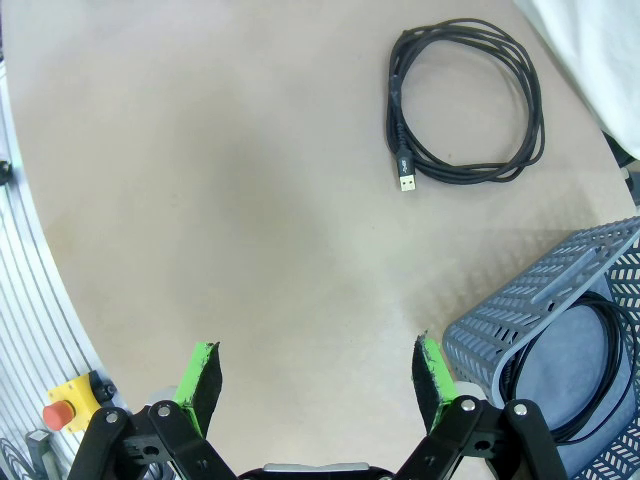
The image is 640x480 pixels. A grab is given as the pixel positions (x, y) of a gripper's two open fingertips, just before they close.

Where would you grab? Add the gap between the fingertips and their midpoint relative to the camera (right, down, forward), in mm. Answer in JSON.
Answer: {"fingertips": [[372, 104], [411, 102]], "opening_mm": 37, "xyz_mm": [66, -133, 308]}

